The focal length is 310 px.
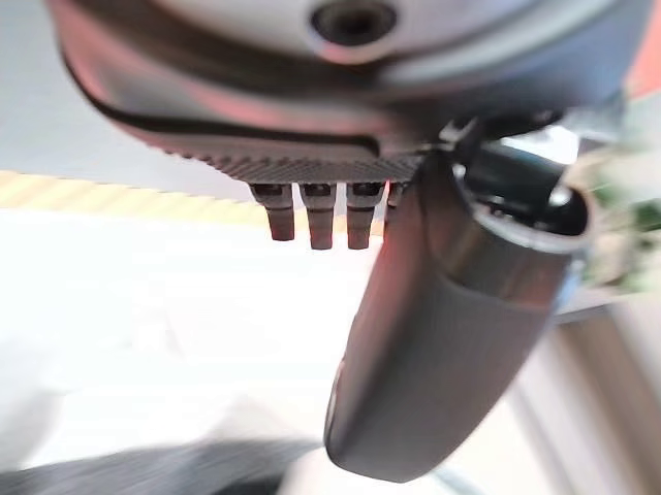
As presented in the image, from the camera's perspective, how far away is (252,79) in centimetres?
4.9

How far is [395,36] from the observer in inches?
1.70

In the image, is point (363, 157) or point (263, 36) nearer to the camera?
point (263, 36)

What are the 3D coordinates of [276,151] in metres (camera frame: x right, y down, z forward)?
(-0.014, -0.024, 0.065)

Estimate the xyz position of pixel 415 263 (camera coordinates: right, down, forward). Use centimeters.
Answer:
(1.5, 0.0, 6.4)

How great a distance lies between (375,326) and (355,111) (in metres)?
0.048

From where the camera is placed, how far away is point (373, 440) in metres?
0.092

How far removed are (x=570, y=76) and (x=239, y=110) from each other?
0.053 m

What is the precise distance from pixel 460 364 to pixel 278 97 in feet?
0.209

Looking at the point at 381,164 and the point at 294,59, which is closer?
the point at 294,59

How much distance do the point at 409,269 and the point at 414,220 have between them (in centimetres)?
1.0

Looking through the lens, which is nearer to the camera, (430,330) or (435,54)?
(435,54)

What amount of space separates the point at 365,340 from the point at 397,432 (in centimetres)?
2.9

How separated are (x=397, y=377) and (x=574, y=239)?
47 mm

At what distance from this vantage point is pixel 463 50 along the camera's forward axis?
1.72 inches

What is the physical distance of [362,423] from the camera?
90 mm

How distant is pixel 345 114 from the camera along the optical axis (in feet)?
0.176

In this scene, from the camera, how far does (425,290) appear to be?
0.063m

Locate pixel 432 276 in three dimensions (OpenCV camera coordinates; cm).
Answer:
(1.7, 0.2, 6.0)

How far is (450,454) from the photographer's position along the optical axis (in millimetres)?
92

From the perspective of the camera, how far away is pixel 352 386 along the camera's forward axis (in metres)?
0.088
